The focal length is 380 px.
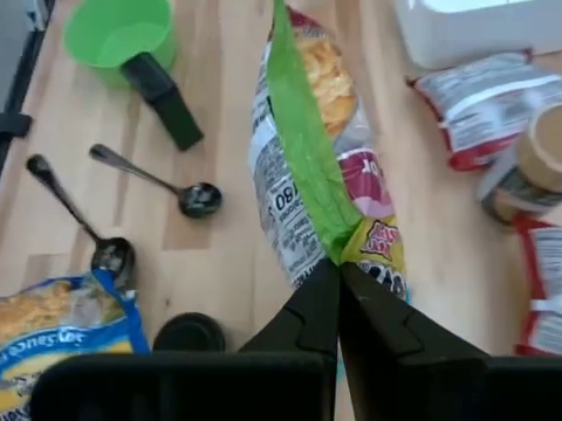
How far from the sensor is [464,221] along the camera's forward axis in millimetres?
339

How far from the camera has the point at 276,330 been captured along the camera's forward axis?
2.57 inches

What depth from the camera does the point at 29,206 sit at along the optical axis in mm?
402

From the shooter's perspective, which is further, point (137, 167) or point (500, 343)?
point (137, 167)

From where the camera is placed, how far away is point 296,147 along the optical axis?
0.395ft

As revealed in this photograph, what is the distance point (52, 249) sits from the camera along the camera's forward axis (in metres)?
0.380

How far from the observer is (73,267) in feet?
1.213

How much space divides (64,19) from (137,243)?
1.107ft

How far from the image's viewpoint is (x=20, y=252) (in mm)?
383

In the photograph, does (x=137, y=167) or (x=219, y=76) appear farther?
(x=219, y=76)

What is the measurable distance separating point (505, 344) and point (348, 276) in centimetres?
28.1

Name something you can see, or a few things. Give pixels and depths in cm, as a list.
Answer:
- snack bag [303,176]: 11.8 cm

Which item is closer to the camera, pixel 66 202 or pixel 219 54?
pixel 66 202

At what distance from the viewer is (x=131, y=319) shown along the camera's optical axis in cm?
30.7

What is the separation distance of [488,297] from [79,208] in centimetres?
39.5

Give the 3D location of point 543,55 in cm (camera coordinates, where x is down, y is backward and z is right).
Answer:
(-17.0, -39.8, 28.8)

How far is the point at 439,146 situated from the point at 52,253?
15.48 inches

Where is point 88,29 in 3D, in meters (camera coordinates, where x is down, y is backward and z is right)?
(-0.207, -0.449, -0.220)
